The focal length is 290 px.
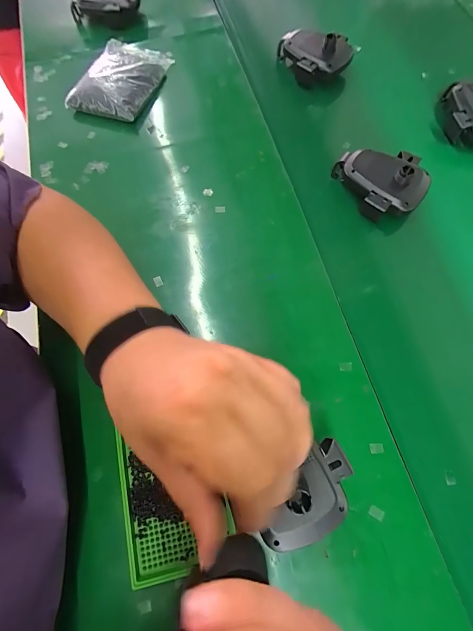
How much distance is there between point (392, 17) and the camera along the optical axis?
2.109 ft

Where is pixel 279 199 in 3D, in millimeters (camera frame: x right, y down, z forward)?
(56, -150, 382)

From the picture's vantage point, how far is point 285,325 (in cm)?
33.3

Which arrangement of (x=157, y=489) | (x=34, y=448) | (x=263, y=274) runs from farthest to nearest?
(x=263, y=274), (x=157, y=489), (x=34, y=448)

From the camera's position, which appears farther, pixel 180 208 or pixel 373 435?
pixel 180 208

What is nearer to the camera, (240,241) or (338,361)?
(338,361)

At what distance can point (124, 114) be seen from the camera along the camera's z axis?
0.426 meters

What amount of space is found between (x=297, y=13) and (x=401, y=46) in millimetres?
252

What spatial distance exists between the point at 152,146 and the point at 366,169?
0.305 meters

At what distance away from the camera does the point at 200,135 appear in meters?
0.434

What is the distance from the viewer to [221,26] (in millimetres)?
513

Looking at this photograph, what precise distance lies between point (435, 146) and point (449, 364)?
1.165 ft

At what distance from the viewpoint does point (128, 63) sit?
446 millimetres

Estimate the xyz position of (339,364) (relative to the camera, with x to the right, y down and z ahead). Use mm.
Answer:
(110, 53, 315)

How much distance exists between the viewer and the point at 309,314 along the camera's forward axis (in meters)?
0.333

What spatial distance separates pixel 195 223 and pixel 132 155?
0.172 metres

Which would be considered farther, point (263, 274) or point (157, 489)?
point (263, 274)

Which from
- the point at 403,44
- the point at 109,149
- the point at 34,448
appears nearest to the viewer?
the point at 34,448

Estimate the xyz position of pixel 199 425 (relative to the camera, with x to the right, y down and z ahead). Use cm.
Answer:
(-1.7, 5.0, 13.5)

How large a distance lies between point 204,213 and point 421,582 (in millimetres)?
432

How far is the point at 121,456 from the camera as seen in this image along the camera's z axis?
0.272 meters

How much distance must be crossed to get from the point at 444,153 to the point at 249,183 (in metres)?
0.305

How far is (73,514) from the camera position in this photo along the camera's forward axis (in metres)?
0.265
